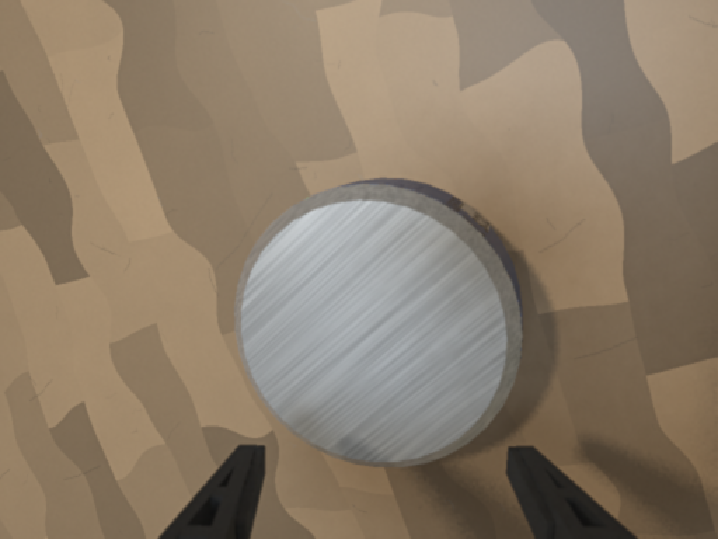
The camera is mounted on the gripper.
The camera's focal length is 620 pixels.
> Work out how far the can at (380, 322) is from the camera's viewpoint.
0.174 m
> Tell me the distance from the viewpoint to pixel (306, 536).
0.237 m
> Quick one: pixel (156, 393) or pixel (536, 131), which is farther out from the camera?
Pixel (156, 393)
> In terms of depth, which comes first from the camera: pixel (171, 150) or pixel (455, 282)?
Pixel (455, 282)
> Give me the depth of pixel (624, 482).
0.202 m
